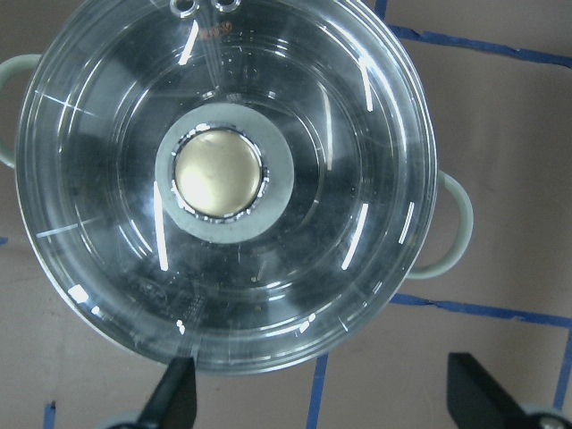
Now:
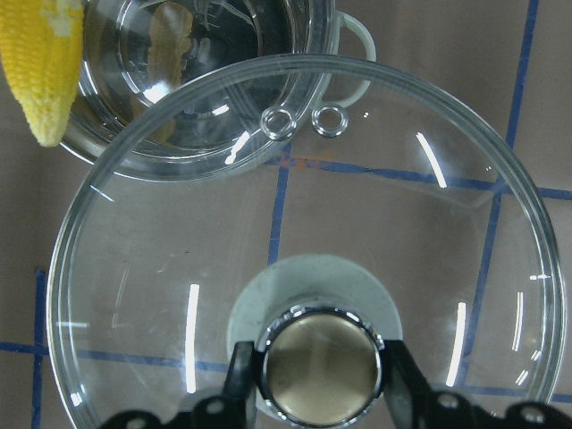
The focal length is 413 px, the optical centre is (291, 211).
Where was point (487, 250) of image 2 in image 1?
[558, 394]
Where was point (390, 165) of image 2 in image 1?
[453, 298]
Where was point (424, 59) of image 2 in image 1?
[495, 183]
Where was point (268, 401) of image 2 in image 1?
moved
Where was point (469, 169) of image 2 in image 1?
[541, 304]
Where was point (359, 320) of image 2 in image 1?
moved
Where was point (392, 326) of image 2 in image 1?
moved
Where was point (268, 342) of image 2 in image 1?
moved
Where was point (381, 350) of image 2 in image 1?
on the gripper
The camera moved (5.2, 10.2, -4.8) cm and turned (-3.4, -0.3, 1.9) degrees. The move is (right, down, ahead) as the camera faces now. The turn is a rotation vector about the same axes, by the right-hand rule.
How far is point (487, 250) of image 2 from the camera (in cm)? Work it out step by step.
Same point in image 1: (558, 394)
Lens distortion: small
With the camera's turn undone = (558, 394) rotated by (3.4, 0.3, -1.9) degrees = (560, 357)
Shift in y = 357 - 250 = 107 px
Pixels from centre = 357 - 211 = 146 px
Depth = (focal length * move down - pixels from centre * move ahead) / shift = (413 * 10.2 - 146 * (-4.8)) / 107 = (4212.6 - (-700.8)) / 107 = 4913.4 / 107 = 45.9 cm
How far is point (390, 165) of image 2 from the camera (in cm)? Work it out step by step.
Same point in image 1: (453, 298)
Lens distortion: small
With the camera's turn undone = (453, 298) rotated by (3.4, 0.3, -1.9) degrees = (456, 267)
Shift in y = 267 - 165 = 102 px
Pixels from centre = 267 - 211 = 56 px
Depth = (focal length * move down - pixels from centre * move ahead) / shift = (413 * 10.2 - 56 * (-4.8)) / 102 = (4212.6 - (-268.8)) / 102 = 4481.4 / 102 = 43.9 cm
